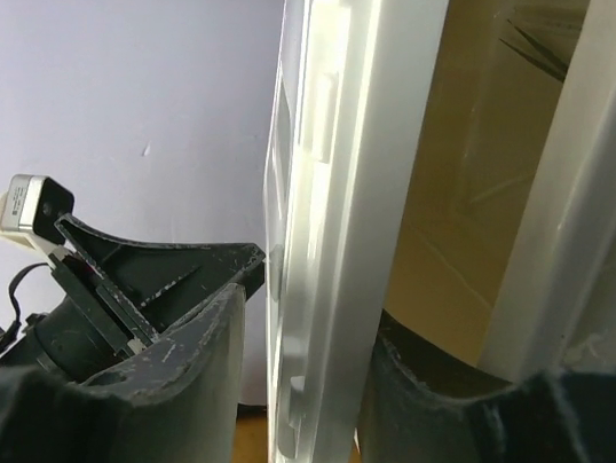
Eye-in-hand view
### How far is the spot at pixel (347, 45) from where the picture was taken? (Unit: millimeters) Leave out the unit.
80

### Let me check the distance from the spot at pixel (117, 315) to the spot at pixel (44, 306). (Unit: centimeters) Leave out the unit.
29.0

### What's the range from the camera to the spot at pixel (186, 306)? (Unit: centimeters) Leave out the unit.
26.5

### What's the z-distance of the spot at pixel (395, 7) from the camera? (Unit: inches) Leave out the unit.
2.9

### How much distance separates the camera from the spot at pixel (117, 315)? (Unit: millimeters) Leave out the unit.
247

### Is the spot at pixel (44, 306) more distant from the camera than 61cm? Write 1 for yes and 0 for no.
0

